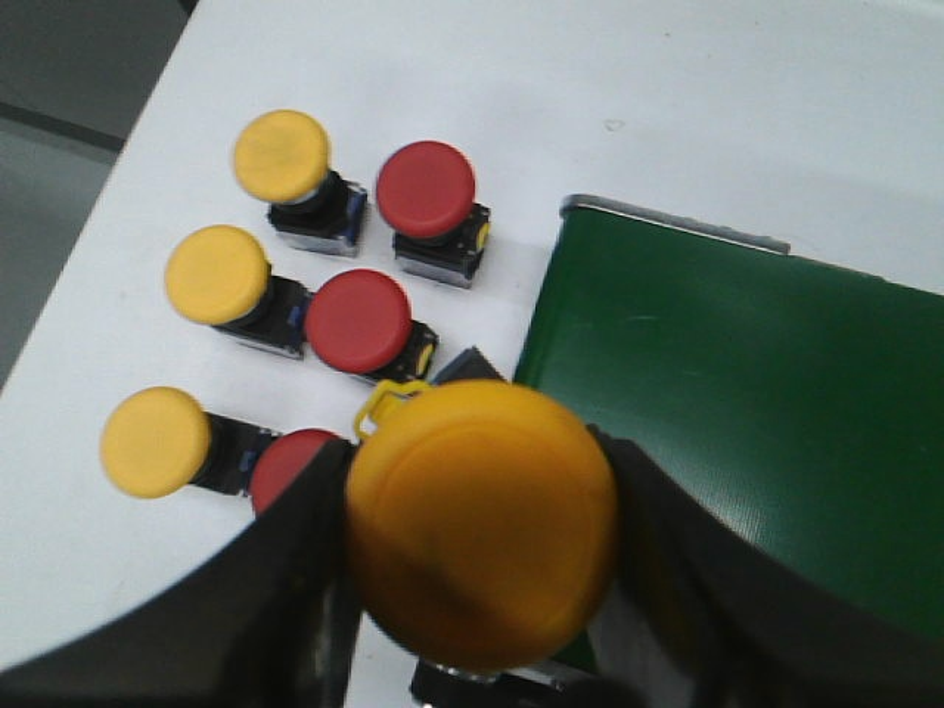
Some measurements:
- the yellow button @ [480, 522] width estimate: 4 cm.
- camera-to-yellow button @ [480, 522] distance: 10 cm.
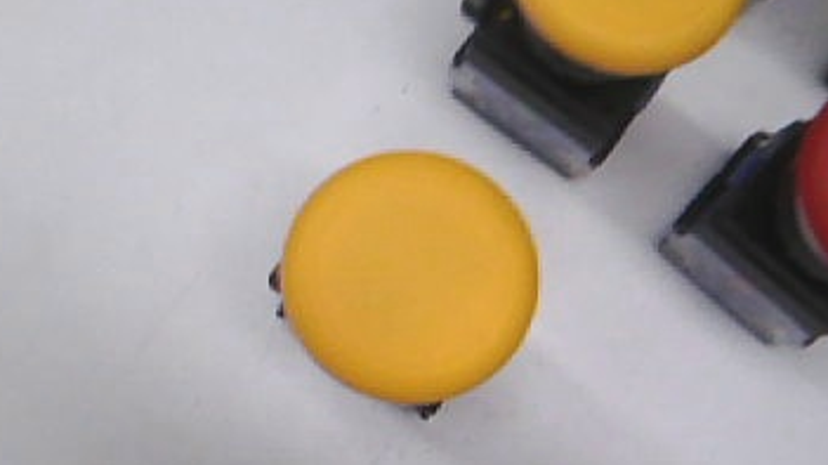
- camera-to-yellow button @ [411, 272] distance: 17 cm.
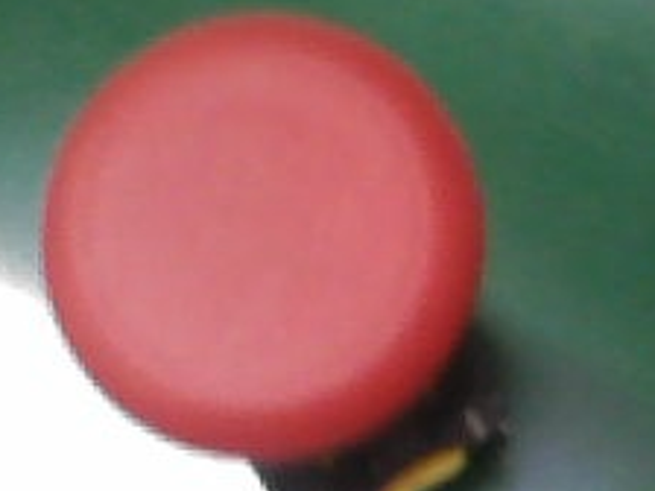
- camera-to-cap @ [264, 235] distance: 12 cm.
